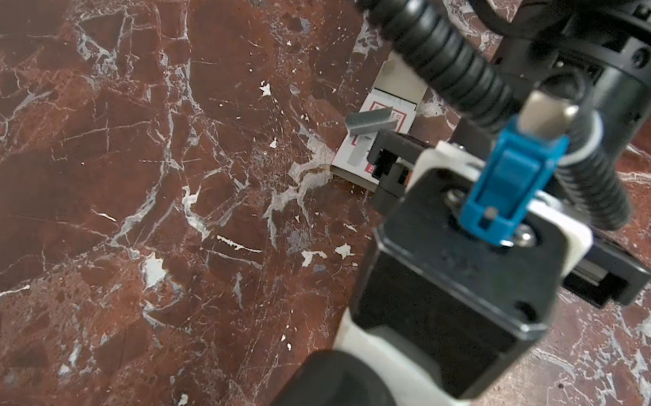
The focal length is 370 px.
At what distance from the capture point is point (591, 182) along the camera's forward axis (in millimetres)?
87

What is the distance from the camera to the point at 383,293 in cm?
6.9

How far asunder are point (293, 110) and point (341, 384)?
24.5 cm

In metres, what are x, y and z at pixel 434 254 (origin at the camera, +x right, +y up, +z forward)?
(0.018, -0.008, 0.063)

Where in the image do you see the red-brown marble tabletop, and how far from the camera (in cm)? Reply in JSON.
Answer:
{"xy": [76, 249], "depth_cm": 23.7}

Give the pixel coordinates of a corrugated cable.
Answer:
[417, 16]

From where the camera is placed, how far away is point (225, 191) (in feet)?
0.857

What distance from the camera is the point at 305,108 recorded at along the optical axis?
0.297m

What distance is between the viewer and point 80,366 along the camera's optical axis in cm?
20.5

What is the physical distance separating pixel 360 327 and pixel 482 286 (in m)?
0.028

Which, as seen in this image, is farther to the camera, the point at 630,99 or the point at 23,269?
the point at 23,269

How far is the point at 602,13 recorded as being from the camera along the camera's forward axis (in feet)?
0.390

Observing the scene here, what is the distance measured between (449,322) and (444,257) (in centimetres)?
1.1

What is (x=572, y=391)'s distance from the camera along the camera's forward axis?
0.690 ft

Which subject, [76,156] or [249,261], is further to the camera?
[76,156]

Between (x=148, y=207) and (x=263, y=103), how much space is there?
0.115 metres

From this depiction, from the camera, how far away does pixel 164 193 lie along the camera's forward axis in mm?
258

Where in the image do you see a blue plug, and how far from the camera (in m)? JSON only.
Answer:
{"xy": [503, 186], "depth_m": 0.063}

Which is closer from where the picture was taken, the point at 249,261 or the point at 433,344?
the point at 433,344

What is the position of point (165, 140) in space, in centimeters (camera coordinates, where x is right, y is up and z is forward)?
(-12.1, 4.3, 27.8)
